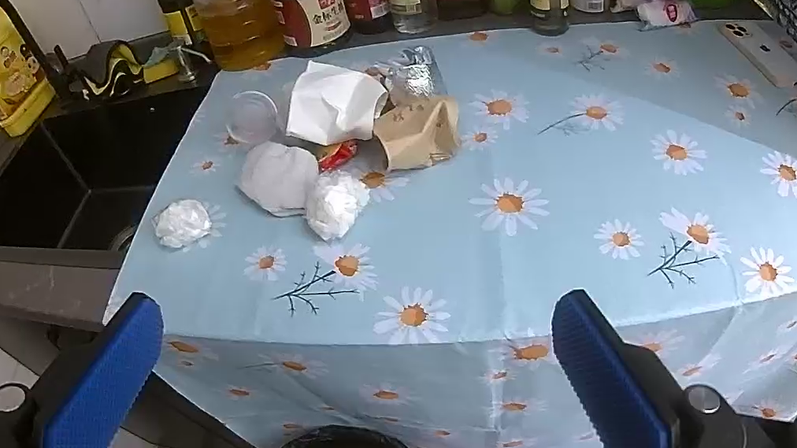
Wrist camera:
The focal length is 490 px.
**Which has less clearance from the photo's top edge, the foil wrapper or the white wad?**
the foil wrapper

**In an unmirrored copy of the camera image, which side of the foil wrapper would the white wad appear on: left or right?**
left

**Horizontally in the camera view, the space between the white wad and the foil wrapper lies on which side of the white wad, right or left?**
right

